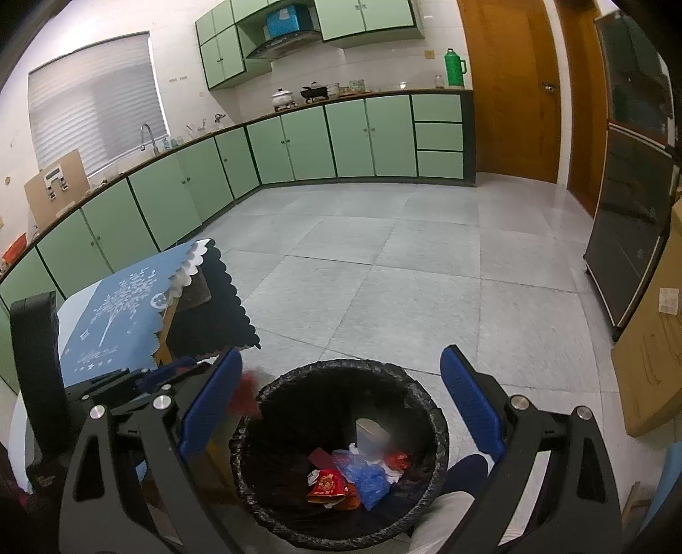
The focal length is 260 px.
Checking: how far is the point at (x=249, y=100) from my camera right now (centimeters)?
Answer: 248.9 centimeters
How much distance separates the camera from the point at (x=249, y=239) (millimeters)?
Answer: 1653 millimeters
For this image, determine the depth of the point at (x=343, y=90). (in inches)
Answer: 71.2 inches
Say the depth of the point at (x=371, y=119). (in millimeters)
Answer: 1758 millimeters
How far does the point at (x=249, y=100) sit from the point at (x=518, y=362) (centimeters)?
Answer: 349.0 centimeters
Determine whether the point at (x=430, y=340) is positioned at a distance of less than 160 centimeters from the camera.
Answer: Yes
